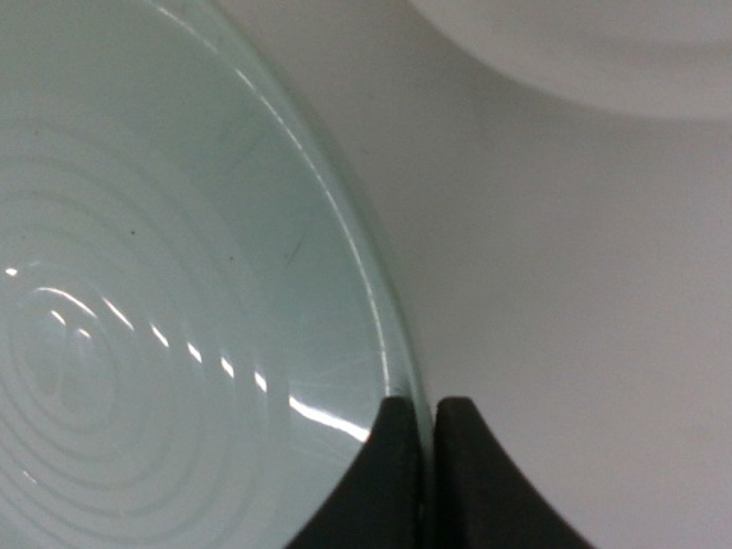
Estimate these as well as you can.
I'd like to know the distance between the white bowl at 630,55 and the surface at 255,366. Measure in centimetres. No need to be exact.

~13 centimetres

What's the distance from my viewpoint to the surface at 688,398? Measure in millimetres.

~189 millimetres

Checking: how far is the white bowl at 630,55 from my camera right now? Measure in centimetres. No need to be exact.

~18 centimetres

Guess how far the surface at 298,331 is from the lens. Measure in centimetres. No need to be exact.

~15 centimetres

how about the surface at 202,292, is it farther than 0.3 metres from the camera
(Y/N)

N

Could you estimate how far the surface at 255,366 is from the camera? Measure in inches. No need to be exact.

~6 inches

